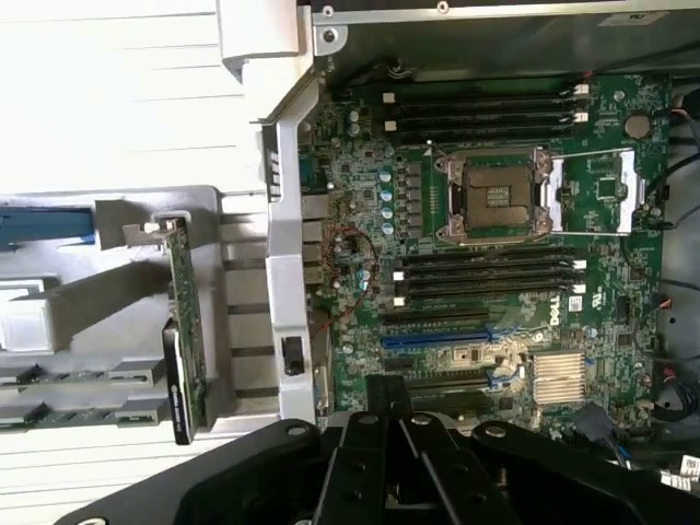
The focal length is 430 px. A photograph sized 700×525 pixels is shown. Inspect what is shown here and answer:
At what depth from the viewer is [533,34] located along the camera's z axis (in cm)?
25.1

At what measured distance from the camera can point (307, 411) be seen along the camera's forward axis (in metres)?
0.212

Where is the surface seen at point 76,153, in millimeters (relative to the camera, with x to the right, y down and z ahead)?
(-223, -93, 348)

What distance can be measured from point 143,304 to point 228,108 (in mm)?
178

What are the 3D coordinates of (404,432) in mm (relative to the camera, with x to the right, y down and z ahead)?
(14, 41, 107)

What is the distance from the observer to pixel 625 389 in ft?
1.262

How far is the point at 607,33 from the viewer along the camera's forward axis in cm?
25.3

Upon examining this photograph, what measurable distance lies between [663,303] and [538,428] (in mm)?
150

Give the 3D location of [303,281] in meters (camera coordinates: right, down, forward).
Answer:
(-0.021, 0.007, 0.202)

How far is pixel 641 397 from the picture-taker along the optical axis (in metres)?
0.387

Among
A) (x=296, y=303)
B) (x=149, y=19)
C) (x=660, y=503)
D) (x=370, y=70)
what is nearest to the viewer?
(x=660, y=503)

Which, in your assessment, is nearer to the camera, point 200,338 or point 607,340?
point 200,338

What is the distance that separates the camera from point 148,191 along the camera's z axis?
13.87 inches

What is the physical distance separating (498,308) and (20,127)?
0.421m

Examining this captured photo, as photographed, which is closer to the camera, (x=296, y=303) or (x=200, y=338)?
(x=296, y=303)

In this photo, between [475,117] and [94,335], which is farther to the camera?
[94,335]

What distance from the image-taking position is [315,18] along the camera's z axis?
186 mm

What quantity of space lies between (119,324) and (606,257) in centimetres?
41.9

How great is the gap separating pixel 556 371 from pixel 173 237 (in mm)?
327

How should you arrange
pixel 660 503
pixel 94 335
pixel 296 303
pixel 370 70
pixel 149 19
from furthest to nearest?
1. pixel 94 335
2. pixel 149 19
3. pixel 370 70
4. pixel 296 303
5. pixel 660 503

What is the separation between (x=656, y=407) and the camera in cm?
38.7

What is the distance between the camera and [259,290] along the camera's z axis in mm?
372

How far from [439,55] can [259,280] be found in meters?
0.222
